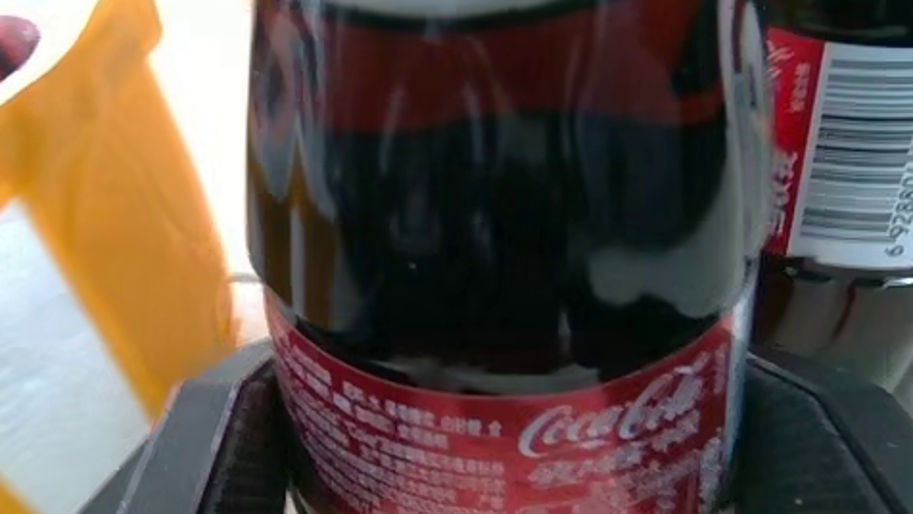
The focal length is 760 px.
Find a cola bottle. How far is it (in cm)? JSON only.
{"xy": [495, 330], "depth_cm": 6.0}
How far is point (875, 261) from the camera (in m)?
0.111
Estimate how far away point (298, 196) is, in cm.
6.4
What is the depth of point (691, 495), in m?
0.074
